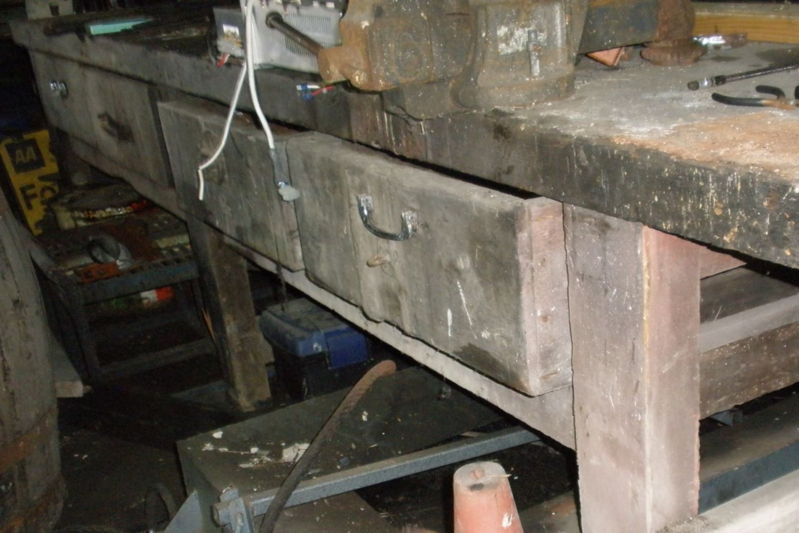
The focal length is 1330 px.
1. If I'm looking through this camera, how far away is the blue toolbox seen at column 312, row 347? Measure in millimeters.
2905mm
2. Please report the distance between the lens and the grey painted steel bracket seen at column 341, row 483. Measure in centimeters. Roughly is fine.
225cm
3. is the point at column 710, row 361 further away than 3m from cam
No
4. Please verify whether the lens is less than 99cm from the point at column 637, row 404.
No
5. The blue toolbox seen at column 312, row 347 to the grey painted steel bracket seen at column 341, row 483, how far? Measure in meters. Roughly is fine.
0.72m
